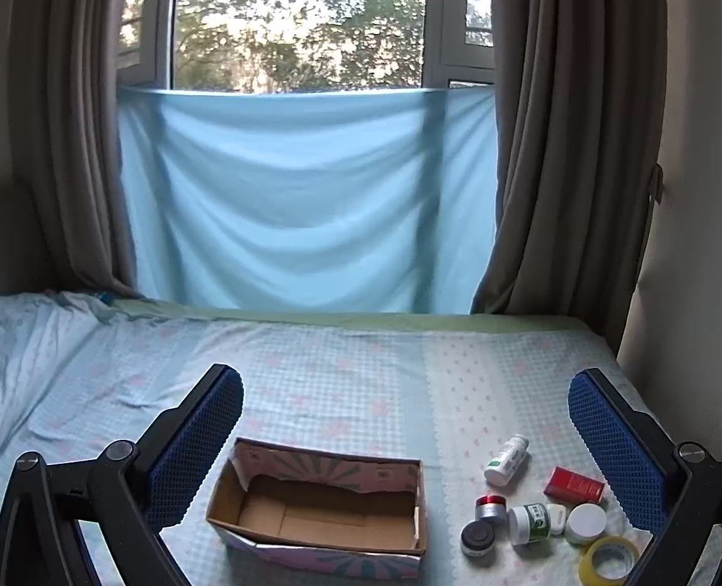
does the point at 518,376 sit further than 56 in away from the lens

no

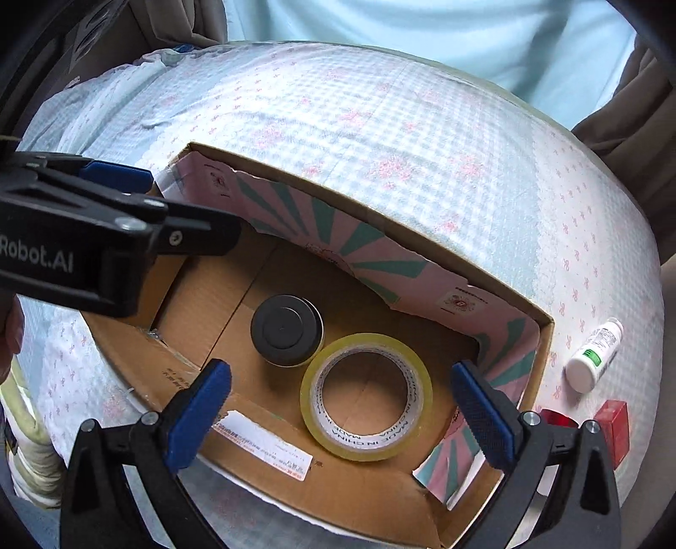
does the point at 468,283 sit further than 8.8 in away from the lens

no

